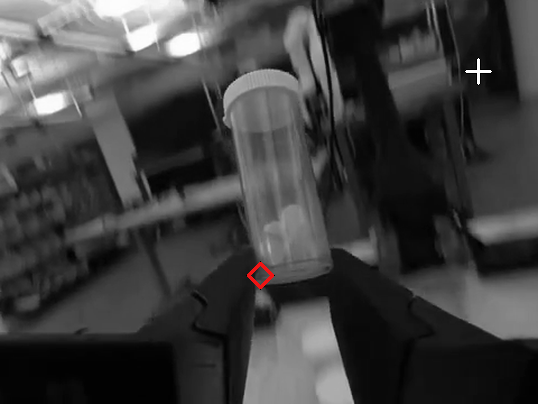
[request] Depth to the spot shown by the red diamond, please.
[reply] Roughly 0.098 metres
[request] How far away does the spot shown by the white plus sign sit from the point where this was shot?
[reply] Roughly 4.722 metres
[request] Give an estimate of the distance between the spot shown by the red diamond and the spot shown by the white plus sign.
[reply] Roughly 5.630 metres
